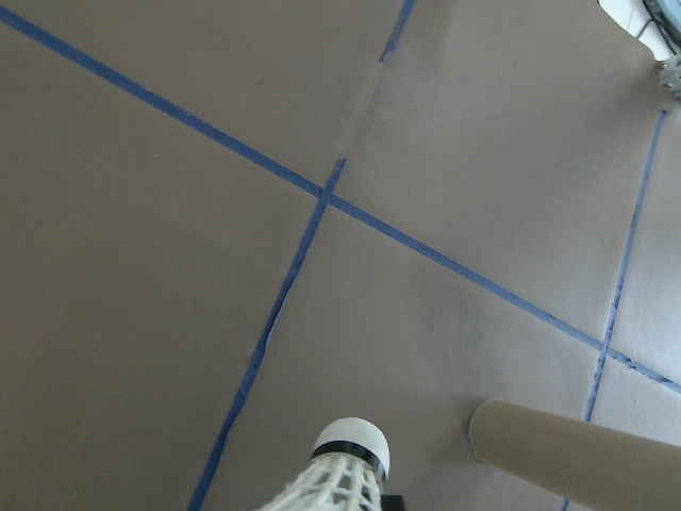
Next: the point at column 420, row 454 or the point at column 140, row 199, which is closer to the camera?
a) the point at column 140, row 199 b) the point at column 420, row 454
a
Where along the depth axis is the point at column 115, row 182, counting from the camera?
a) 144 mm b) 89 mm c) 231 mm d) 372 mm
d
Is the camera more than 380 mm away from the point at column 574, row 133?
a) No b) Yes
b
What's the camera depth reading for the point at column 375, row 417?
a) 737 mm b) 2017 mm c) 1219 mm d) 446 mm
d
Depth of the point at column 33, row 215 from the viewer?
a) 348 mm b) 169 mm
a
